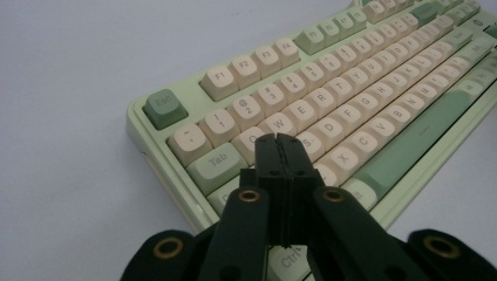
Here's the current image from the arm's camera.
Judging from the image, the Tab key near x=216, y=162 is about 1 inch long.
